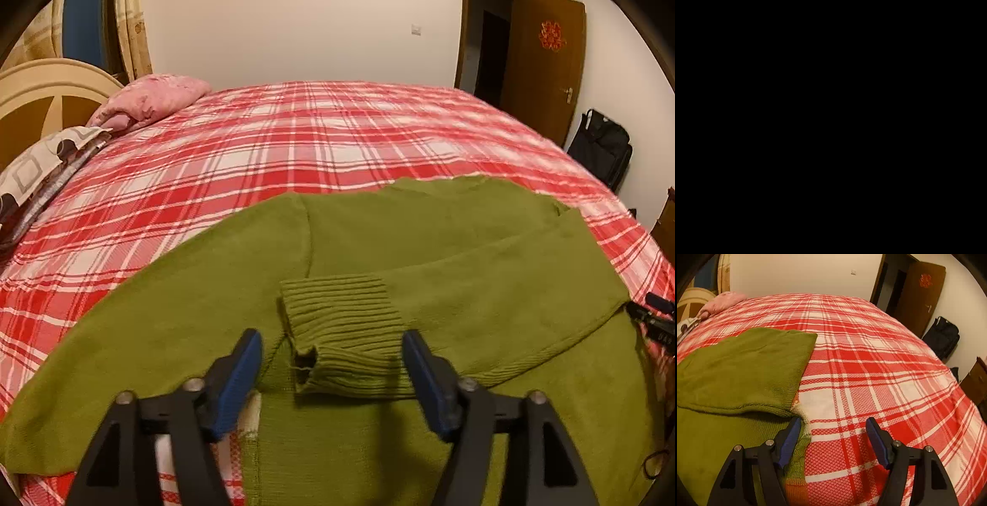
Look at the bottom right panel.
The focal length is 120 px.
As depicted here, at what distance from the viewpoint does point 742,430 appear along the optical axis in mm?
95

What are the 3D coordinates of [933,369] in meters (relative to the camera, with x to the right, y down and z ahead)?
(0.294, -0.053, 0.253)

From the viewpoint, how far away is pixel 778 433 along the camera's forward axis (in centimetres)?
7.8

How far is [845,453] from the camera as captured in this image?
10.5cm

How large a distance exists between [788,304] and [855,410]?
603mm

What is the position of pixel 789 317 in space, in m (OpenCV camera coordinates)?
(-0.141, -0.223, 0.313)

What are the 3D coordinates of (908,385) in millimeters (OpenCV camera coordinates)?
(137, -3, 187)

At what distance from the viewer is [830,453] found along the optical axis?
103mm

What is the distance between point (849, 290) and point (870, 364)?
2107 mm

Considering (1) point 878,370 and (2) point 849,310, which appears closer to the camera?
(1) point 878,370

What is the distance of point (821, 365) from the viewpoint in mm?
187

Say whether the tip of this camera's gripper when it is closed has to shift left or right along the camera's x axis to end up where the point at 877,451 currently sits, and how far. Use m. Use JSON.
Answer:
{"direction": "right", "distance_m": 0.031}

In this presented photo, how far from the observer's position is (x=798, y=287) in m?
1.301

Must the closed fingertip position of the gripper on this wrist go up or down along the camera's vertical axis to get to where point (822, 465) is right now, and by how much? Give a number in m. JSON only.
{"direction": "down", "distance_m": 0.036}

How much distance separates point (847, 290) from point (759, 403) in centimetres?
222.3

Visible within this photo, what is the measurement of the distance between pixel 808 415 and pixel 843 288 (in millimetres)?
2186

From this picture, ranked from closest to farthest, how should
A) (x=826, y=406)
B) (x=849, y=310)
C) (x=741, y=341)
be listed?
(x=826, y=406) < (x=741, y=341) < (x=849, y=310)

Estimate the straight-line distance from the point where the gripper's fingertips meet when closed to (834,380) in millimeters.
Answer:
61

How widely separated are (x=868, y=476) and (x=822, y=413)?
0.086 m

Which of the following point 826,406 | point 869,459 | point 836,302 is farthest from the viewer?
point 836,302

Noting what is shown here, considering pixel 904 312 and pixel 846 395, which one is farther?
pixel 904 312

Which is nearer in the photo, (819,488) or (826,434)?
(819,488)

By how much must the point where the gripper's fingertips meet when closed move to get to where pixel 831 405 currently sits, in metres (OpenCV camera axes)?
(-0.003, -0.015, 0.013)

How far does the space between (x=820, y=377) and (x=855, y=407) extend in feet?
0.211

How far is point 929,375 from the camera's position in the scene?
223 millimetres

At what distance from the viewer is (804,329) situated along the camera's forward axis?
0.876 ft

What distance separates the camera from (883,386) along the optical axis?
0.177m
